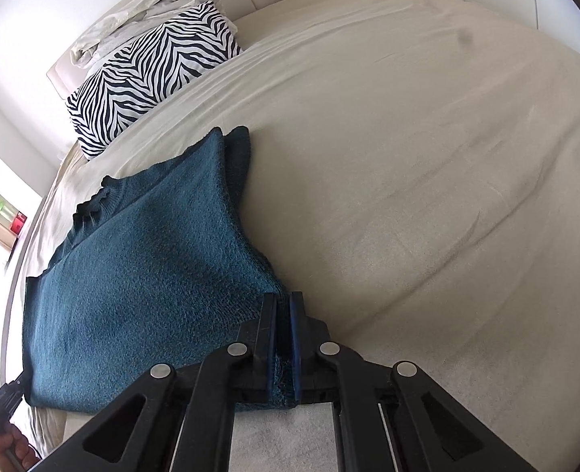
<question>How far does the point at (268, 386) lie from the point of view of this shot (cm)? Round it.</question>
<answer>6 cm</answer>
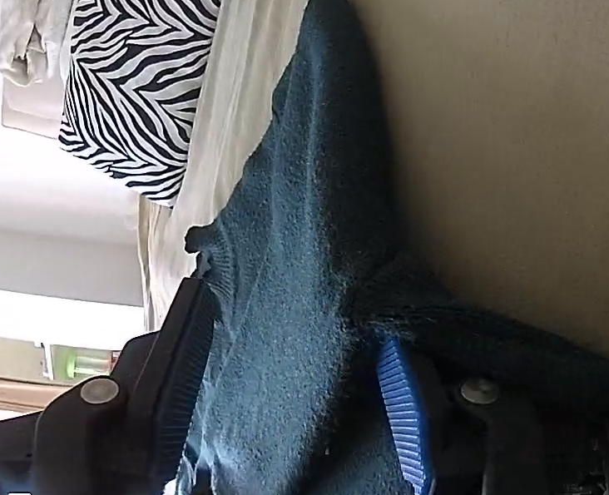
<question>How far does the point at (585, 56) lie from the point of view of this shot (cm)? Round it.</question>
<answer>8 cm</answer>
